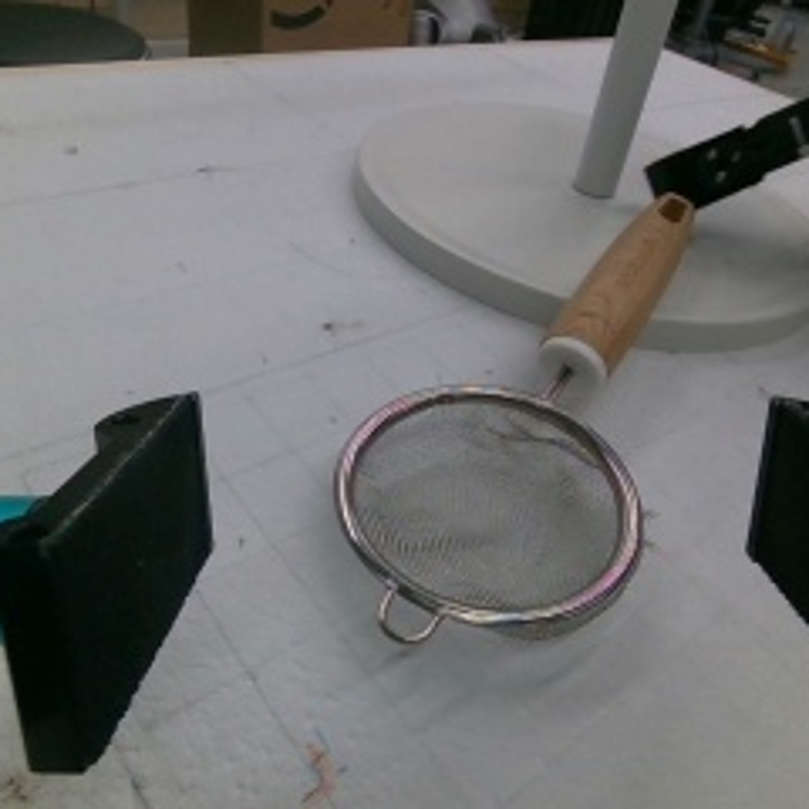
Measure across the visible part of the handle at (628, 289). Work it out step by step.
Physical size ≈ 2.1 cm
Edge pixels: (597, 267), (652, 306)
Size in the image = sqrt((652 - 597)^2 + (306 - 267)^2) = 67 px
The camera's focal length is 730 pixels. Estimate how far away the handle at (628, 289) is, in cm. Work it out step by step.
Depth = focal length * physical size / size in the image = 730 * 2.1 / 67 = 22.9 cm
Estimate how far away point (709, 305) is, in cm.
26.0
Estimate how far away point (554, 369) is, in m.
0.218
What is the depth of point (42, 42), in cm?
98.0
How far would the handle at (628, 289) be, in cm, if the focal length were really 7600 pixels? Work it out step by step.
Depth = focal length * physical size / size in the image = 7600 * 2.1 / 67 = 238.2 cm
